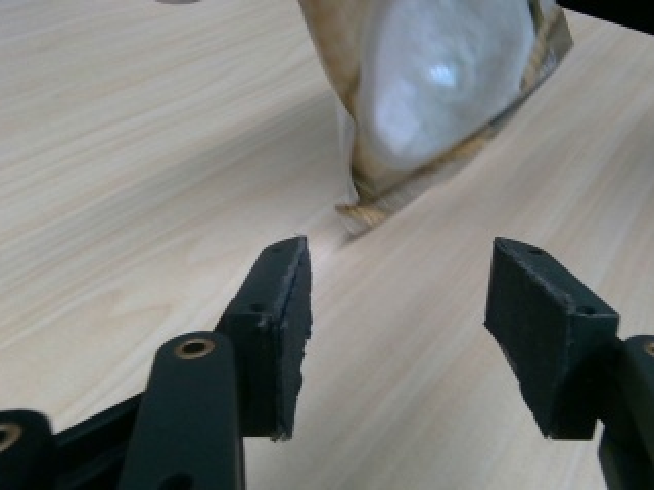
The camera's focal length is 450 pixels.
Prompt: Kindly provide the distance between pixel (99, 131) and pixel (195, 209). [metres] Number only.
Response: 0.092

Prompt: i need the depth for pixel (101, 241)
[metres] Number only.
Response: 0.209

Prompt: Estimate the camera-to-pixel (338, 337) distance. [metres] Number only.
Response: 0.176

